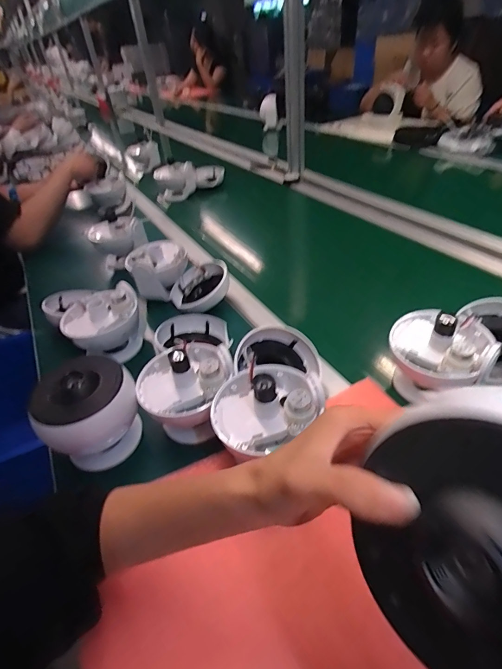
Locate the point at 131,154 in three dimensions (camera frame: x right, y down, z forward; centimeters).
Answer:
(-45.2, -68.2, 140.5)

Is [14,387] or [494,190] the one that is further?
[494,190]

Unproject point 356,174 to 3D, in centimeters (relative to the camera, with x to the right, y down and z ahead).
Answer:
(51.4, -78.1, 180.3)

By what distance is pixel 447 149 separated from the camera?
3.985ft

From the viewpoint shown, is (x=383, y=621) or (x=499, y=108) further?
(x=499, y=108)

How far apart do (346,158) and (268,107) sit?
435 mm

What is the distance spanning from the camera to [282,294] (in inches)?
56.45

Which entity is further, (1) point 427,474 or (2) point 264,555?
(2) point 264,555

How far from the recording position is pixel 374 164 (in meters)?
1.749

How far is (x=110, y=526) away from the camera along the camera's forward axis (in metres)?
0.269

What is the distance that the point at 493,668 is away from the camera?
13.0 centimetres

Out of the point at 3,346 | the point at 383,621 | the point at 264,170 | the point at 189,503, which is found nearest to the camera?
the point at 189,503

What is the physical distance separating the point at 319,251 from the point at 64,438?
110.8 cm

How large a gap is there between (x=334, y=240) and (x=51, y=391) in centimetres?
109.1

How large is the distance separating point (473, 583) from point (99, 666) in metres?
0.308

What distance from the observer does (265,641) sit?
315 millimetres

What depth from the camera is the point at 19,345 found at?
0.943 m

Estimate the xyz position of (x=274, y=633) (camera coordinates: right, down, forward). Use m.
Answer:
(0.021, 0.258, 0.318)

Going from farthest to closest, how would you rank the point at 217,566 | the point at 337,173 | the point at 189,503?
the point at 337,173 > the point at 217,566 > the point at 189,503

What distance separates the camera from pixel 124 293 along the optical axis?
0.579 m

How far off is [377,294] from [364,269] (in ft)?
0.346

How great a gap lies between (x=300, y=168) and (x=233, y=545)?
1109 millimetres

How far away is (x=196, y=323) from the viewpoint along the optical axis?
61.2cm
